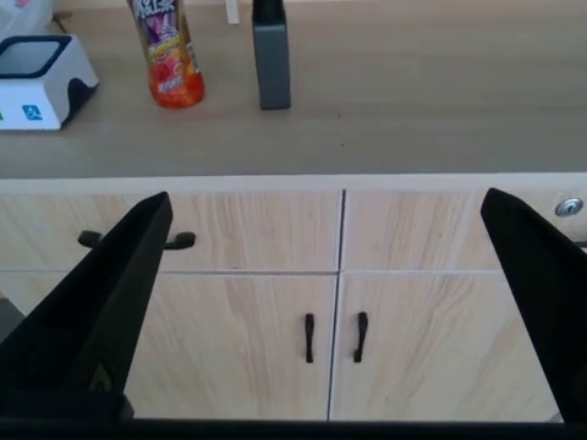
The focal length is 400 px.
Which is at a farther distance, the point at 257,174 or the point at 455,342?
the point at 455,342

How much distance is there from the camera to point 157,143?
0.43 metres

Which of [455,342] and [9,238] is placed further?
[455,342]

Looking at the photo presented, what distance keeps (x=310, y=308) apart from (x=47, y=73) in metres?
0.41

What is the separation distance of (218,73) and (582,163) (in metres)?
0.43

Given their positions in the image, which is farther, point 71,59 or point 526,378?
point 526,378

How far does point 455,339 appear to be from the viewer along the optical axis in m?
0.60

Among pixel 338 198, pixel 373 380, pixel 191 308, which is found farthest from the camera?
pixel 373 380

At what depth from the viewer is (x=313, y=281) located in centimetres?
48.4

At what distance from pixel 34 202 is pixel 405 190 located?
36.7 centimetres

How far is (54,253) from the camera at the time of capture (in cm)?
45.8

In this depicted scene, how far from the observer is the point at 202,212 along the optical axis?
40.1cm

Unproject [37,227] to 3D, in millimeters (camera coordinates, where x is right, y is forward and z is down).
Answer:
(-273, 425, 8)

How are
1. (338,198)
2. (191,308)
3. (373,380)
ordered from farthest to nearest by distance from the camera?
(373,380)
(191,308)
(338,198)

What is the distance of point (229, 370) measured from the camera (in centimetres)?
71.4

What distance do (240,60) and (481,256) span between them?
404mm

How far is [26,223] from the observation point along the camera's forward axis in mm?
420

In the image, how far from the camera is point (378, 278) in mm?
479

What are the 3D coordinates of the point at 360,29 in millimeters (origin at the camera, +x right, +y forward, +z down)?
(102, 610, -293)

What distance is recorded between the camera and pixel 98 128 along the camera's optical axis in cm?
45.7

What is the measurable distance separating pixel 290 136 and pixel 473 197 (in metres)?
0.20

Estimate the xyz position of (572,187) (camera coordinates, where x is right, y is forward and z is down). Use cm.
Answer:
(26.9, 37.8, -3.1)

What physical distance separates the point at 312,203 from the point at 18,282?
0.40 meters
